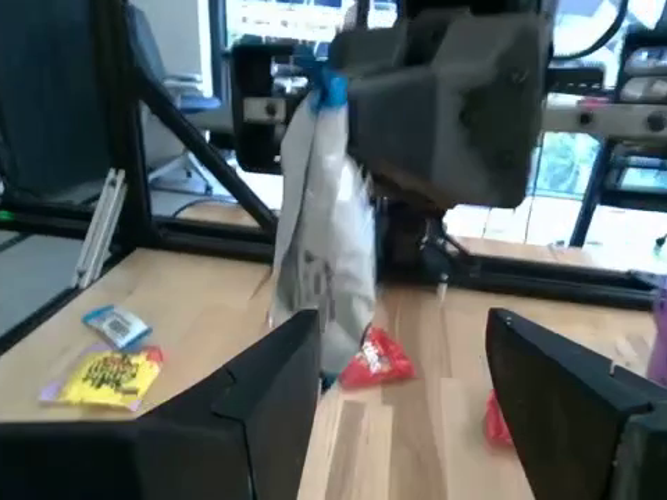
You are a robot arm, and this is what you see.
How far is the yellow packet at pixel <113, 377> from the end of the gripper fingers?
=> From the fingertips, the distance to the yellow packet at pixel <113, 377> comes to 373mm.
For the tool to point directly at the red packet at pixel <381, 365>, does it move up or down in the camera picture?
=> From the wrist cam's viewpoint, getting the tool on the red packet at pixel <381, 365> means going down.
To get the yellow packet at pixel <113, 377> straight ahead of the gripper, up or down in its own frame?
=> In gripper coordinates, pointing straight at the yellow packet at pixel <113, 377> requires the gripper to move down.
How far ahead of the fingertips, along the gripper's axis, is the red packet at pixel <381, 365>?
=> In the pointing direction, the distance still to close between the jaws and the red packet at pixel <381, 365> is 273mm.
